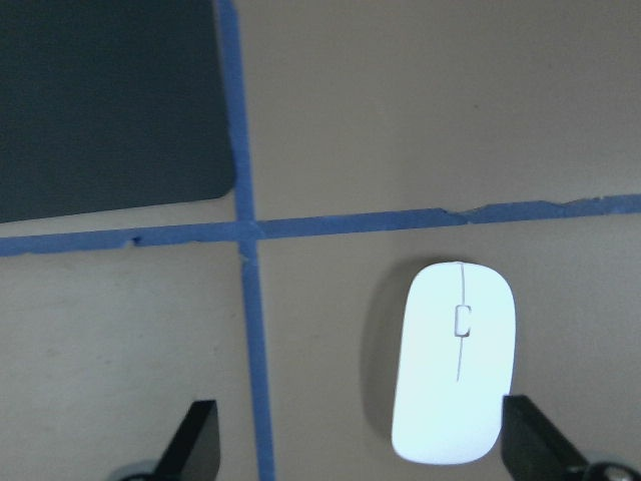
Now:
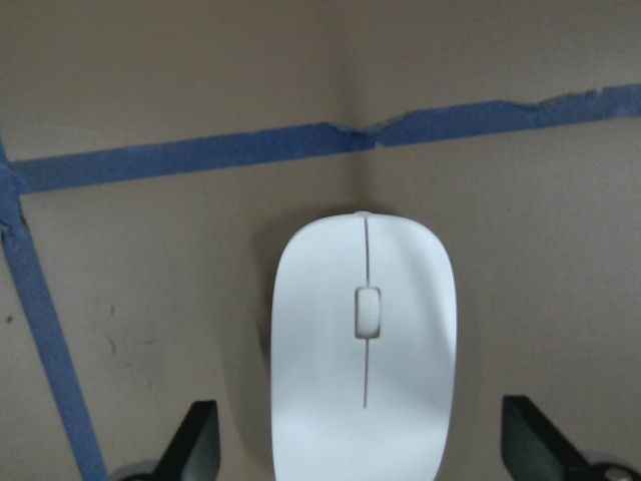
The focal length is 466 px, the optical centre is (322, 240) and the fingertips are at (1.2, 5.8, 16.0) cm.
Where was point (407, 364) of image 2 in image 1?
[485, 355]
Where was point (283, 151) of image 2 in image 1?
[413, 223]
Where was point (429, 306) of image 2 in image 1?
[499, 321]
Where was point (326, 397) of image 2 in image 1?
[433, 375]
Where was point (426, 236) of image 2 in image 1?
[498, 278]
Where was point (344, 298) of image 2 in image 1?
[448, 311]
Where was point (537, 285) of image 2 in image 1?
[564, 315]
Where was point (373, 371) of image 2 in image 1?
[464, 357]
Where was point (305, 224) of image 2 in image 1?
[425, 267]
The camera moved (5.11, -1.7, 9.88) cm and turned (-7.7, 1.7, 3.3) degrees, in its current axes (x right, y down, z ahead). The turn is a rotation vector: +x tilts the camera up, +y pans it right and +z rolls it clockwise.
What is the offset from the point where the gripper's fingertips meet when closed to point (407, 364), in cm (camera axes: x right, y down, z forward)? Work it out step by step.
Same point in image 1: (485, 355)
Lens distortion: small
With the camera's turn undone = (485, 355) rotated by (7.7, -1.7, -3.3) degrees = (471, 281)
Parallax in y = 281 - 364 = -83 px
Pixels from centre = 281 - 240 = 41 px
Depth = (focal length · move down - pixels from centre · move ahead) / parallax = (466 · (-1.7) - 41 · 9.88) / (-83) = (-792.2 - 405.08) / (-83) = -1197.28 / (-83) = 14.4 cm
Right of the camera = (x - centre x) · depth / focal length = (407 - 322) · 14.4 / 466 = 2.6 cm
Down from the camera = (y - centre y) · depth / focal length = (364 - 240) · 14.4 / 466 = 3.8 cm
From the fingertips = (right, down, depth) - fingertips = (2.6, 3.8, 14.4) - (1.2, 5.8, 16.0) = (1.4, -2.0, -1.6) cm
Between the fingers? no
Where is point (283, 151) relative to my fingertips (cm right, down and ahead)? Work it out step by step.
Same point in image 1: (413, 223)
Lens distortion: small
With the camera's turn undone = (413, 223) rotated by (7.7, -1.7, -3.3) degrees = (397, 155)
Parallax in x = 397 - 283 = 114 px
Pixels from centre = 397 - 322 = 75 px
Depth = (focal length · move right - pixels from centre · move ahead) / parallax = (466 · 5.11 - 75 · 9.88) / 114 = (2381.26 - 741) / 114 = 1640.26 / 114 = 14.4 cm
Right of the camera = (x - centre x) · depth / focal length = (283 - 322) · 14.4 / 466 = -1.2 cm
Down from the camera = (y - centre y) · depth / focal length = (151 - 240) · 14.4 / 466 = -2.8 cm
From the fingertips = (right, down, depth) - fingertips = (-1.2, -2.8, 14.4) - (1.2, 5.8, 16.0) = (-2.4, -8.6, -1.6) cm
Between the fingers? no
